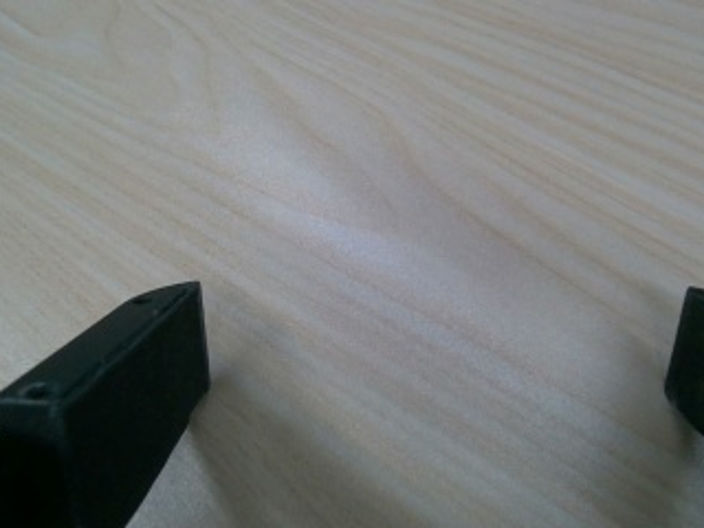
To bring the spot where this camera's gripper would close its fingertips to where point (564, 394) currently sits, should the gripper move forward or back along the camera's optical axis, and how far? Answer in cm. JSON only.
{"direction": "back", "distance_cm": 1.8}

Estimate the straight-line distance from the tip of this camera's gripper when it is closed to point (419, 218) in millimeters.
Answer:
18

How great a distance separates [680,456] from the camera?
8.6cm

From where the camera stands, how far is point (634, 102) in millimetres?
127

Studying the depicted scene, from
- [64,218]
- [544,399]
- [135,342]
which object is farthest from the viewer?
[64,218]

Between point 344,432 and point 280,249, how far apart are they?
0.04m

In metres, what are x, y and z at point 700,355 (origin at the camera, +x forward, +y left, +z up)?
(0.073, -0.057, -0.015)

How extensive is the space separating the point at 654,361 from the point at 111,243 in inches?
4.90

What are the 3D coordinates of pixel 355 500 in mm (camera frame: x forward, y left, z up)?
(88, -1, -43)

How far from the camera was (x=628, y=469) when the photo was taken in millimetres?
86

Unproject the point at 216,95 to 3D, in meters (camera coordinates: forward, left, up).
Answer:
(0.138, 0.038, 0.047)

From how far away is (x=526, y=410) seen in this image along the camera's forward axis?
9.3cm

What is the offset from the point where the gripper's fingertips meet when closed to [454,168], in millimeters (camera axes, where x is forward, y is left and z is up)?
(9, -9, 31)

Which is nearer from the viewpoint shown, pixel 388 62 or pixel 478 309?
pixel 478 309

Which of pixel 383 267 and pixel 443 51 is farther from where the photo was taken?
pixel 443 51

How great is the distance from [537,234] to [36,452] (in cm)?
10.0

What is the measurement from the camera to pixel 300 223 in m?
0.12

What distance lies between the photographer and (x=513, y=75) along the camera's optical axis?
0.441ft

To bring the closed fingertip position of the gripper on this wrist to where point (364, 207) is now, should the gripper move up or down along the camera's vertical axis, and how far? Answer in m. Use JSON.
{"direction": "up", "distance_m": 0.020}

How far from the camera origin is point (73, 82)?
14.4cm

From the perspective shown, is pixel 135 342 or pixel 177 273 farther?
pixel 177 273

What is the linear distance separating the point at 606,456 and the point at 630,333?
27mm

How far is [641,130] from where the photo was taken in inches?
4.82

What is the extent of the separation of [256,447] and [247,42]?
116 mm

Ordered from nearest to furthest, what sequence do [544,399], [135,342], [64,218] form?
1. [135,342]
2. [544,399]
3. [64,218]

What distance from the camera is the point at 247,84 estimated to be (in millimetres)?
139

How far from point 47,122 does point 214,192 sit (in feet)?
0.18
